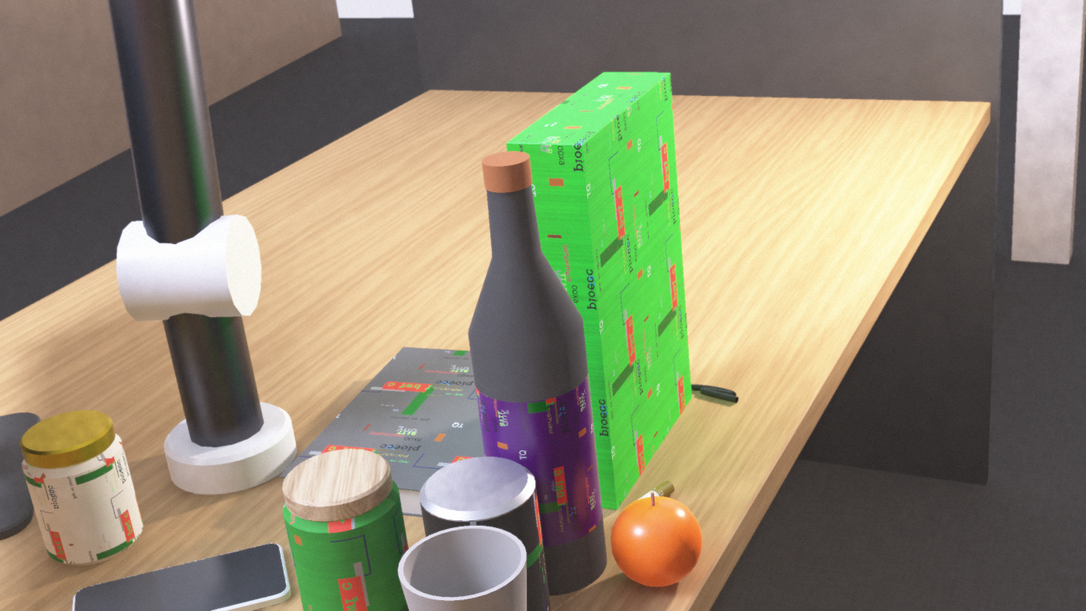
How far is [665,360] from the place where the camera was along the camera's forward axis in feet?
3.57

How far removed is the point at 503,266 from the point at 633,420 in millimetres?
231

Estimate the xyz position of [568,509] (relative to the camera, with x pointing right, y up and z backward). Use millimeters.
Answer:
(17, -136, -899)

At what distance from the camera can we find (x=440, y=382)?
46.73 inches

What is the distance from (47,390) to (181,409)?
16.4cm

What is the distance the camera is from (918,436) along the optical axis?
2126mm

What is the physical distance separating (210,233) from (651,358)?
0.35 meters

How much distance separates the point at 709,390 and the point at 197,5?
410.8cm

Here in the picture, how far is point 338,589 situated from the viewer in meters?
0.88

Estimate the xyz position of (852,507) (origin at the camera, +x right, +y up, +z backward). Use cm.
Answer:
(48.0, -31.4, -209.2)

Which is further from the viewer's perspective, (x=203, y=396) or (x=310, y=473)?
(x=203, y=396)

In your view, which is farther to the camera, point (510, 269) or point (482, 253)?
point (482, 253)

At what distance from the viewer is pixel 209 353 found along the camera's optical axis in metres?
1.06

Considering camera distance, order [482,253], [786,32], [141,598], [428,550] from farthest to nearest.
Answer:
[786,32]
[482,253]
[141,598]
[428,550]

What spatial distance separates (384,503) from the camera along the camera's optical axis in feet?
2.90

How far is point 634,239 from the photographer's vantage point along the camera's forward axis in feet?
3.29

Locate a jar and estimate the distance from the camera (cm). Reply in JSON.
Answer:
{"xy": [81, 488], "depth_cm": 98.8}

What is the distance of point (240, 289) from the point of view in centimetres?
105.2
